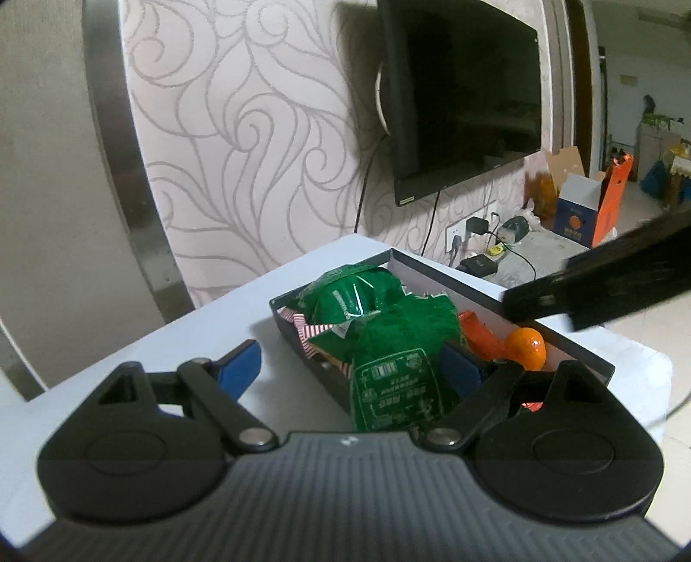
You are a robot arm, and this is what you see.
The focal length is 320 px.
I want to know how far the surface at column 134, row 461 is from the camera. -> ~4.4cm
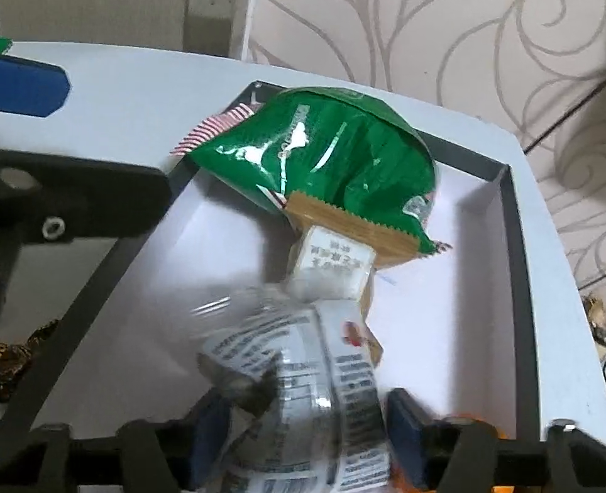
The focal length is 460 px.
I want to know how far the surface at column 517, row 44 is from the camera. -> ~45.7cm
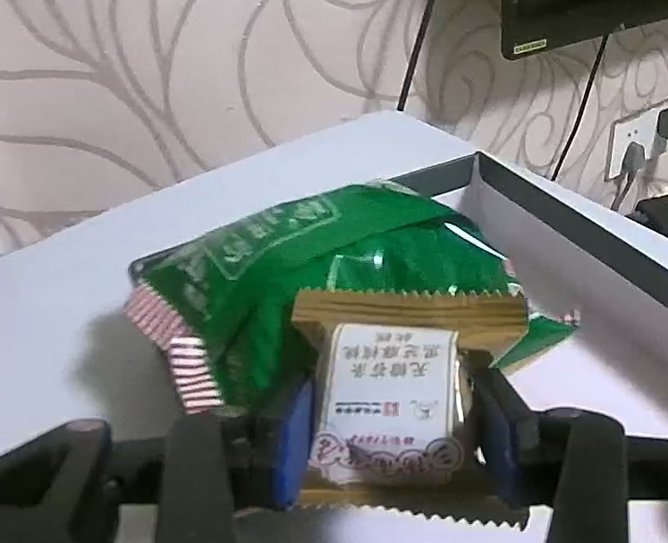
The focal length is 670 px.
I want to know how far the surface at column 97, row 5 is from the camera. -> ~42.5cm
